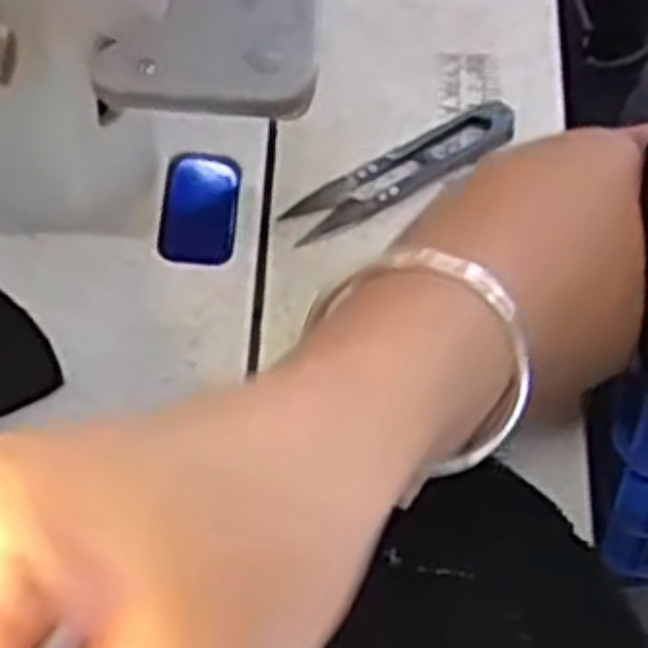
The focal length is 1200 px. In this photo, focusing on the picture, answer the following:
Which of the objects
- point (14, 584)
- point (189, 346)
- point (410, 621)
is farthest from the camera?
point (189, 346)

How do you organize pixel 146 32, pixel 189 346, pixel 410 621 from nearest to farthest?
pixel 410 621 < pixel 146 32 < pixel 189 346

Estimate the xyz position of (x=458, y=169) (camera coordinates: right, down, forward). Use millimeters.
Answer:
(54, -61, 480)

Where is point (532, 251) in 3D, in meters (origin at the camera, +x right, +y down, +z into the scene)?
(0.061, -0.021, 0.351)

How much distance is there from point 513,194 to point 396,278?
7.7 cm

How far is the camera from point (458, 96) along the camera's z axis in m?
0.50

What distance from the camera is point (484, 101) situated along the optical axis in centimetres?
49.9

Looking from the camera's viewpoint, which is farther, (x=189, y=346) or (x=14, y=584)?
(x=189, y=346)

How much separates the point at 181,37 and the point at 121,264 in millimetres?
99

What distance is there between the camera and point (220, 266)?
45.7cm

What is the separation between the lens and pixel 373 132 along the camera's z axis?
1.632ft

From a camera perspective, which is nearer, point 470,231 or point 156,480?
point 156,480

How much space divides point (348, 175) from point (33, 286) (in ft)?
0.42

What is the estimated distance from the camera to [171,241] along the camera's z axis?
1.522 feet

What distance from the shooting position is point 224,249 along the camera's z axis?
462 millimetres

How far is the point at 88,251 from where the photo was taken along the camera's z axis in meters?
0.46

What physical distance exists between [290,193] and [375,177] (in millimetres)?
34

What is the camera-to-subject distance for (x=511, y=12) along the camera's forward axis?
52.8 centimetres

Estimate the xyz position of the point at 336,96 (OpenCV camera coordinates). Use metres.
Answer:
(0.006, -0.094, 0.504)

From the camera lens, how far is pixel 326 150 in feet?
1.60

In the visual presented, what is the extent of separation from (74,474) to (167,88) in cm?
21.4

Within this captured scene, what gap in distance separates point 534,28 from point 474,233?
20.5 cm

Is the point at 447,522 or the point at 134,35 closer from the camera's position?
the point at 447,522
